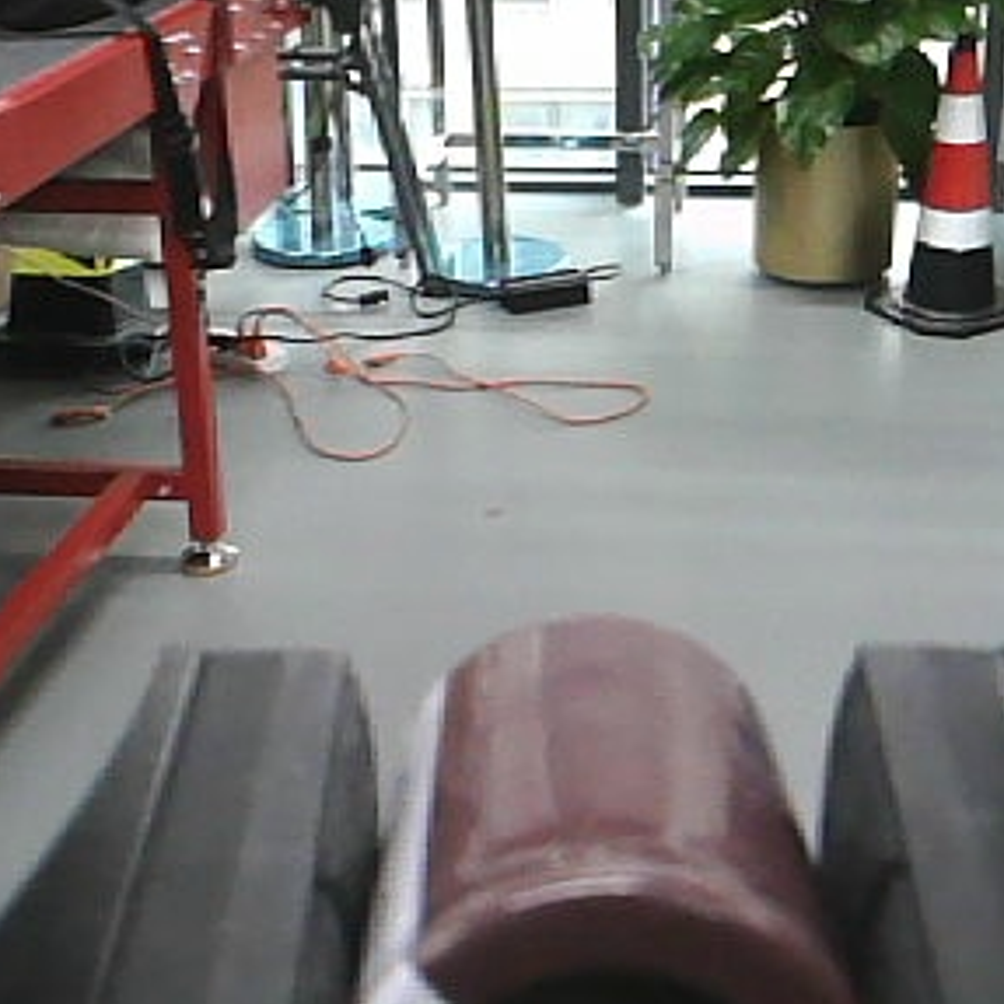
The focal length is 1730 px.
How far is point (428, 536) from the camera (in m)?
2.446
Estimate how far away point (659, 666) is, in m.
0.108
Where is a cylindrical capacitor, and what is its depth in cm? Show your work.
Pixel: (617, 886)
Endpoints: (376, 907), (823, 907)
Apparent size = 823 - 376 = 447 px
True size ≈ 2.3 cm
Depth = focal length × true size / apparent size = 1730 × 2.3 / 447 = 8.9 cm
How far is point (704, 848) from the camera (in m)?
0.089
